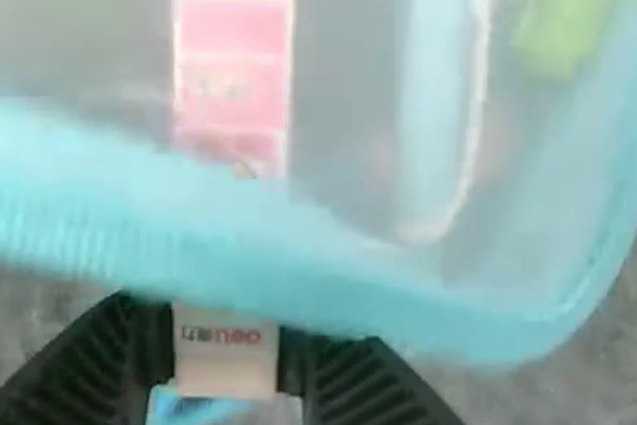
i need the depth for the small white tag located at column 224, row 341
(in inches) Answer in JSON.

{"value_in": 4.8}

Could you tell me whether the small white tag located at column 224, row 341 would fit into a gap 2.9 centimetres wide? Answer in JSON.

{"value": true}

